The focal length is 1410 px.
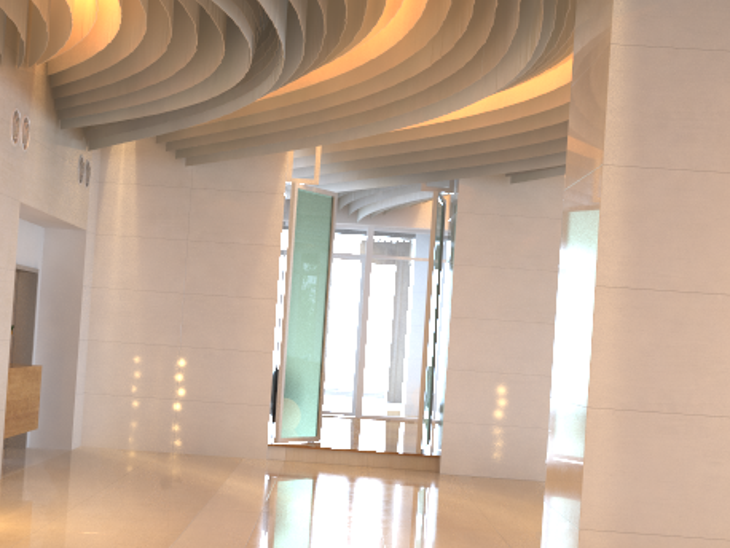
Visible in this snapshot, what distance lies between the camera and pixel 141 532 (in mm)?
10236

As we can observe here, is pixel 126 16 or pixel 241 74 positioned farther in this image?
pixel 126 16

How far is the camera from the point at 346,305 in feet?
80.7

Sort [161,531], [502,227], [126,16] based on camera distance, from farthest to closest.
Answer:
[502,227] → [126,16] → [161,531]

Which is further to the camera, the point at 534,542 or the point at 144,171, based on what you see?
the point at 144,171

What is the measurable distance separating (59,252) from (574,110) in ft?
31.1

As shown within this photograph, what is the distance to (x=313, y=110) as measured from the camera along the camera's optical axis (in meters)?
14.0

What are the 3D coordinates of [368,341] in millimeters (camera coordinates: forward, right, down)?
(24566, 61, 1180)

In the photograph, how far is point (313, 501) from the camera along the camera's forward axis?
42.9 ft

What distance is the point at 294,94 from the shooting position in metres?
14.1

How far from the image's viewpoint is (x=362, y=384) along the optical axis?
24300mm

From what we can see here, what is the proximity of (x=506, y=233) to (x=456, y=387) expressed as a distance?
193 cm

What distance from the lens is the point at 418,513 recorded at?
12.7m

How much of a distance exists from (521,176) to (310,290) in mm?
3019

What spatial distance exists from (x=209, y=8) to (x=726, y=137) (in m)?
3.58

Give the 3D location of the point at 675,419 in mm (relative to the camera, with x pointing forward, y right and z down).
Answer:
(7314, 1581, 748)

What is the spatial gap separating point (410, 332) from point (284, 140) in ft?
32.6

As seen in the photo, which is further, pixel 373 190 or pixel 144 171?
pixel 373 190

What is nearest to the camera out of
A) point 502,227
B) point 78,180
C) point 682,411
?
point 682,411

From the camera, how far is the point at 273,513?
11919 millimetres

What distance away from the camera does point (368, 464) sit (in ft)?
56.2

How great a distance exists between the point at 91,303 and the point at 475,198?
190 inches

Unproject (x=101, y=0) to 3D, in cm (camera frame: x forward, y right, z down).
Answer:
(1254, -235, -243)
